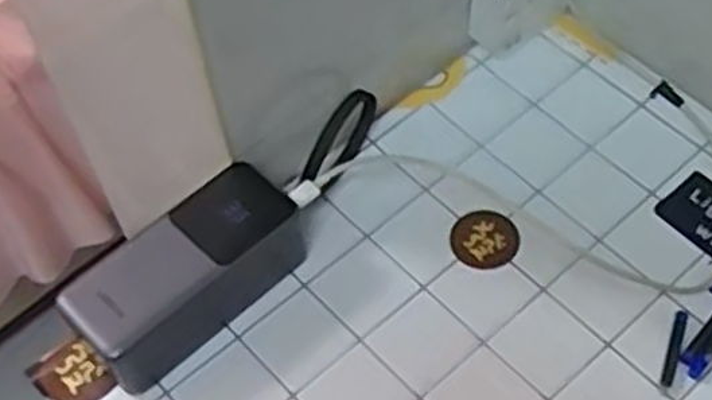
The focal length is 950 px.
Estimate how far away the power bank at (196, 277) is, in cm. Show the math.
Opposite edges: (95, 350), (285, 193)
Real span ≈ 13.4 cm
Span in pixels = sqrt((285 - 95)^2 + (350 - 193)^2) = 246 px
Distance = focal length * real span / span in pixels = 950 * 13.4 / 246 = 51.7 cm
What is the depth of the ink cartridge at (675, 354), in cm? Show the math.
Opposite edges: (682, 310), (665, 389)
Real span ≈ 4.4 cm
Span in pixels = sqrt((682 - 665)^2 + (389 - 310)^2) = 81 px
Distance = focal length * real span / span in pixels = 950 * 4.4 / 81 = 51.6 cm
